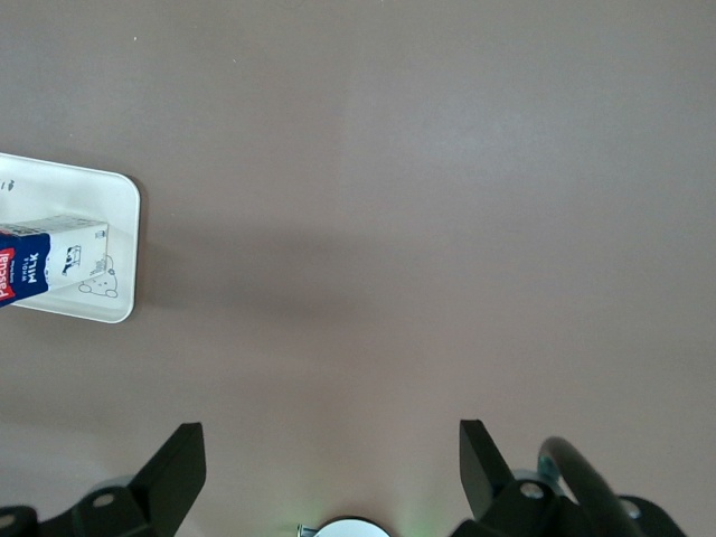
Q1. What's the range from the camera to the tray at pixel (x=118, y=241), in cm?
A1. The tray at pixel (x=118, y=241) sits about 61.4 centimeters away.

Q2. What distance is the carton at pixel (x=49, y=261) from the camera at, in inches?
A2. Close to 20.3 inches.

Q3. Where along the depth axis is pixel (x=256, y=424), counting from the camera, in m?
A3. Roughly 0.665 meters from the viewpoint.

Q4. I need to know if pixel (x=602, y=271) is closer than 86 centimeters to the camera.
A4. yes

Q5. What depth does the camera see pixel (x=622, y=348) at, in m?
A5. About 0.599 meters from the camera.

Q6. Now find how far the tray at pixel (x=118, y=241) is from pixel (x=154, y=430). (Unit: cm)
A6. 30.3 centimeters

